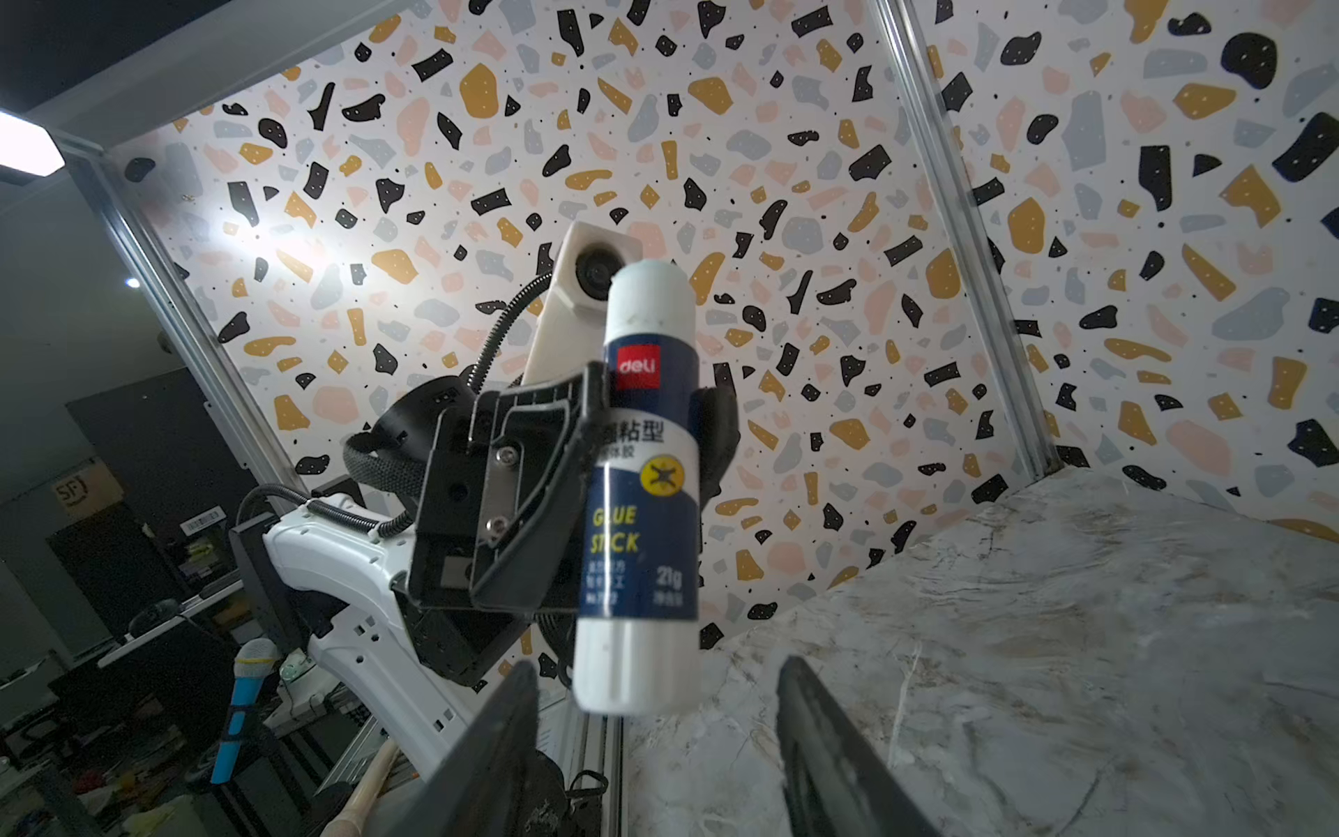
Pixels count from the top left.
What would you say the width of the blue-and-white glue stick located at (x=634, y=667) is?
The width across the blue-and-white glue stick located at (x=634, y=667) works out to 23 millimetres.
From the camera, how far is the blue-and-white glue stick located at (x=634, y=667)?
The range from the camera to the blue-and-white glue stick located at (x=634, y=667) is 86 millimetres.
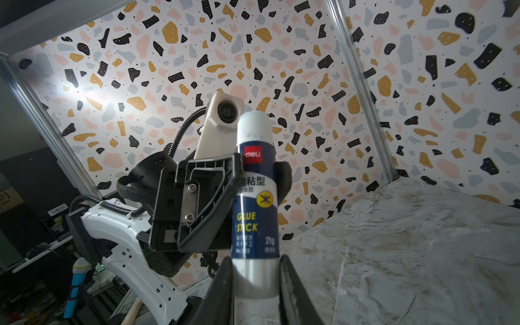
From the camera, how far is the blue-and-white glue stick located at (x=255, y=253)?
The range from the camera to the blue-and-white glue stick located at (x=255, y=253) is 85 millimetres.
